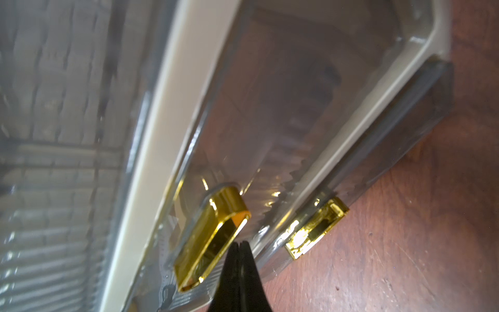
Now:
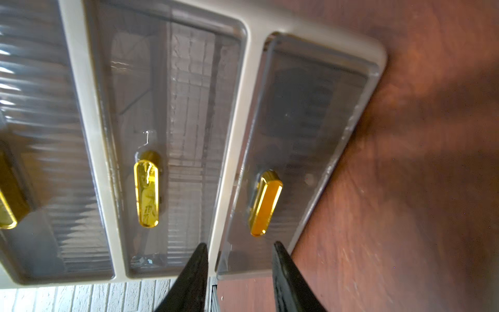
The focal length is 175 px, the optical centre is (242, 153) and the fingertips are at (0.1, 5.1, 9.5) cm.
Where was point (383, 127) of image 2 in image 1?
[449, 145]
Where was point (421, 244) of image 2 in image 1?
[479, 257]
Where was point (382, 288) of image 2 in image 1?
[424, 288]
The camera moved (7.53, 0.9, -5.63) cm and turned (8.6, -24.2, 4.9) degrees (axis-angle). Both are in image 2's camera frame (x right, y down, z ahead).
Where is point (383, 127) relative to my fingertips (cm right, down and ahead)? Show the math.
Match in image 1: (449, 145)
Lens distortion: small
Without the rotation = (449, 145) rotated by (-8.6, 24.2, -4.9) degrees = (842, 132)
Parallax in x = 842 - 383 = 459 px
Pixels from centre = 842 - 242 = 600 px
Depth = (focal length * move right - pixels from centre * move ahead) / parallax = (175 * 7.53 - 600 * (-5.63)) / 459 = (1317.75 - (-3378)) / 459 = 4695.75 / 459 = 10.2 cm
Right of the camera = (x - centre x) * depth / focal length = (383 - 242) * 10.2 / 175 = 8.2 cm
Down from the camera = (y - centre y) * depth / focal length = (127 - 153) * 10.2 / 175 = -1.5 cm
Offset = (right, down, depth) - fingertips = (8.2, -1.5, 10.2) - (0.1, 5.1, 9.5) = (8.1, -6.6, 0.7) cm
If I closed now, would that point be between the fingertips? no
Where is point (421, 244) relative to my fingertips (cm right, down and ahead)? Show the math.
Match in image 1: (479, 257)
Lens distortion: small
Without the rotation = (479, 257) rotated by (-8.6, 24.2, -4.9) degrees = (1366, 528)
Parallax in x = 1366 - 421 = 945 px
Pixels from centre = 1366 - 242 = 1124 px
Depth = (focal length * move right - pixels from centre * move ahead) / parallax = (175 * 7.53 - 1124 * (-5.63)) / 945 = (1317.75 - (-6328.12)) / 945 = 7645.87 / 945 = 8.1 cm
Right of the camera: about 8.3 cm
Down from the camera: about 3.9 cm
Offset = (right, down, depth) - fingertips = (8.3, 3.9, 8.1) - (0.1, 5.1, 9.5) = (8.2, -1.2, -1.4) cm
If I closed now, would that point be between the fingertips? no
